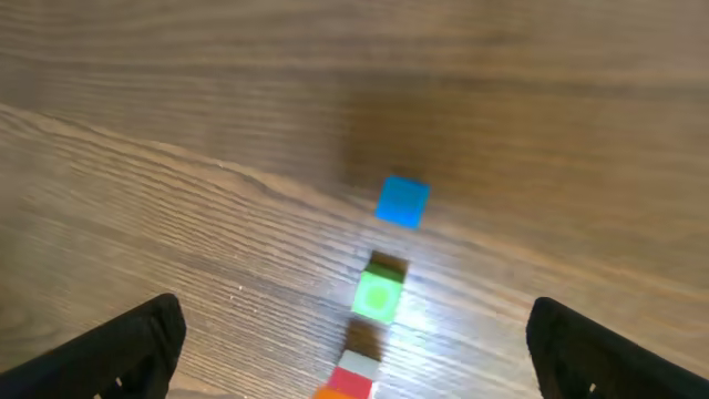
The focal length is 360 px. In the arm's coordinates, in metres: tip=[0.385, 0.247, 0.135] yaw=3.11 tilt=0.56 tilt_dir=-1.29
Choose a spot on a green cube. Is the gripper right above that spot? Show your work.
Green cube: pixel (380, 287)
Going straight down, the gripper lands at: (395, 257)
Error right in the image ≈ -0.007 m
Error up in the image ≈ -0.016 m
Image right, in the arm's axes = (cos(yaw), sin(yaw)) = (cos(3.11), sin(3.11)) = (-1.000, 0.032)
Image up, in the arm's axes = (-sin(yaw), cos(yaw)) = (-0.032, -1.000)
Move = error right × image right + error up × image up = -0.007 × (-1.000, 0.032) + (-0.016) × (-0.032, -1.000) = (0.008, 0.016) m
Goal = tip + move = (0.385, 0.247) + (0.008, 0.016) = (0.393, 0.263) m
Length of the move = √(0.008² + 0.016²) = 0.018 m
Lined up (within 0.02 m)? 0.018 < 0.02, so yes
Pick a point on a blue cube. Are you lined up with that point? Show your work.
Blue cube: pixel (404, 193)
Going straight down, the gripper lands at: (395, 257)
Error right in the image ≈ 0.007 m
Error up in the image ≈ 0.041 m
Image right, in the arm's axes = (cos(yaw), sin(yaw)) = (cos(3.11), sin(3.11)) = (-1.000, 0.032)
Image up, in the arm's axes = (-sin(yaw), cos(yaw)) = (-0.032, -1.000)
Move = error right × image right + error up × image up = 0.007 × (-1.000, 0.032) + 0.041 × (-0.032, -1.000) = (-0.008, -0.041) m
Goal = tip + move = (0.385, 0.247) + (-0.008, -0.041) = (0.377, 0.206) m
Length of the move = √((-0.008)² + (-0.041)²) = 0.042 m
Lined up (within 0.02 m)? 0.042 ≥ 0.02, so no
